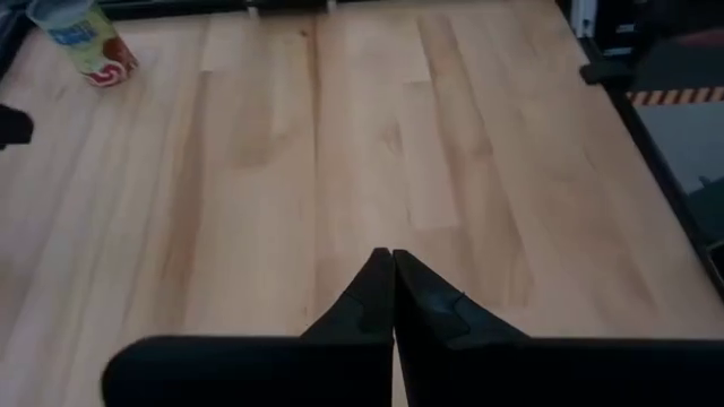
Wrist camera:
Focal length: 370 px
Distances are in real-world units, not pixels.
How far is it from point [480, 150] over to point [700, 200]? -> ~0.207 m.
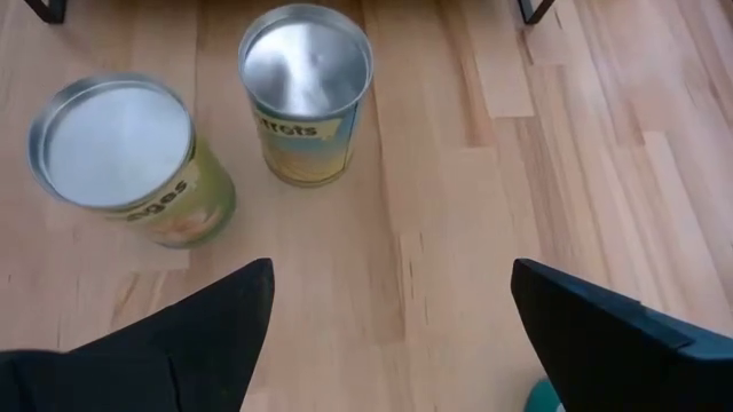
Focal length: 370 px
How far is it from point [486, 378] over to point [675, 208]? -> ~0.216 m.
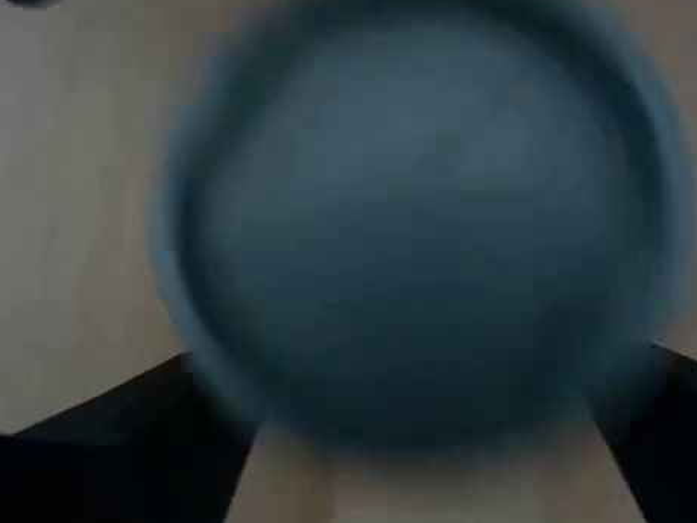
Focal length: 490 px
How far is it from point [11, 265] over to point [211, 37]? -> ~0.067 m.
